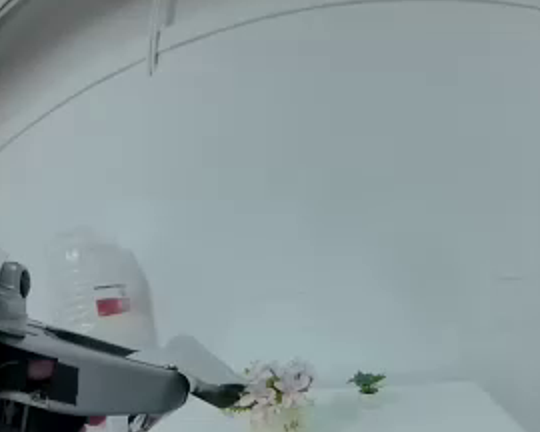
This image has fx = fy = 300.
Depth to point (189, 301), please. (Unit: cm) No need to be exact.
Estimated at 108 centimeters.
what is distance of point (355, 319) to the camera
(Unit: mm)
The camera is 890 millimeters from point (355, 319).
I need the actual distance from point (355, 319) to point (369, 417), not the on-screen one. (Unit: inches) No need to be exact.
Somewhere around 14 inches.
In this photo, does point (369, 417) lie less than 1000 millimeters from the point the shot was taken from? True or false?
True.
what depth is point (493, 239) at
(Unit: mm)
The camera is 815 millimeters from point (493, 239).
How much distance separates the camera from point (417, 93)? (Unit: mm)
Maybe 997 millimeters.
